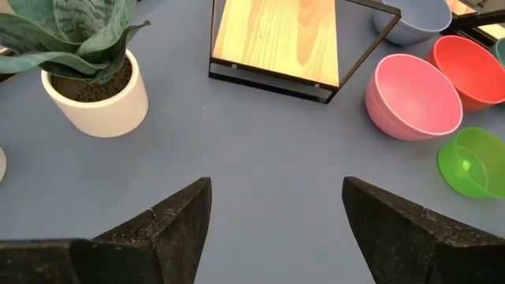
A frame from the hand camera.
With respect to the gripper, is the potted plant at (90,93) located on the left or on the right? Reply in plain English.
To grasp the potted plant at (90,93), the jaws have to slide left.
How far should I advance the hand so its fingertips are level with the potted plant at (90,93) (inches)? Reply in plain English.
The forward offset of the potted plant at (90,93) from the gripper's fingertips along the approach axis is 6.9 in.
